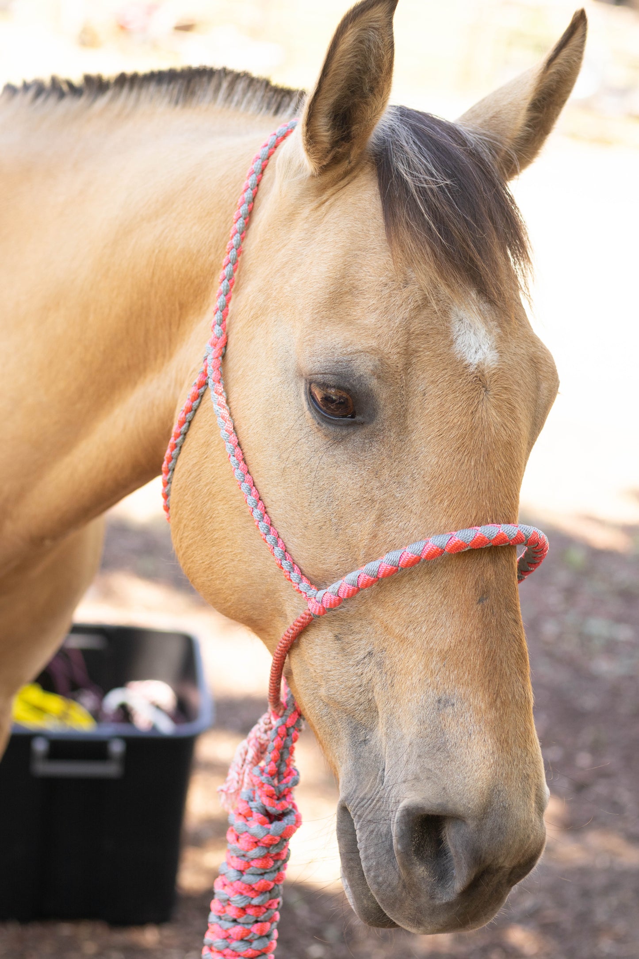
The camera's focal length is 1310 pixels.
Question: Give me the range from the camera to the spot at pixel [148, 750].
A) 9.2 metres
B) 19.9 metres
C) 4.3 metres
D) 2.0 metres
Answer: D) 2.0 metres

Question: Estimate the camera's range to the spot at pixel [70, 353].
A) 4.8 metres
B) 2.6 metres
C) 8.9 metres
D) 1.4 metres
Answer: D) 1.4 metres

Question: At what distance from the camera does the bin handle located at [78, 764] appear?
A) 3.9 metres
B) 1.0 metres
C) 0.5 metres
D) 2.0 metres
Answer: D) 2.0 metres

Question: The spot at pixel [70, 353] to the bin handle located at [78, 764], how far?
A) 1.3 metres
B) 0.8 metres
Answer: B) 0.8 metres

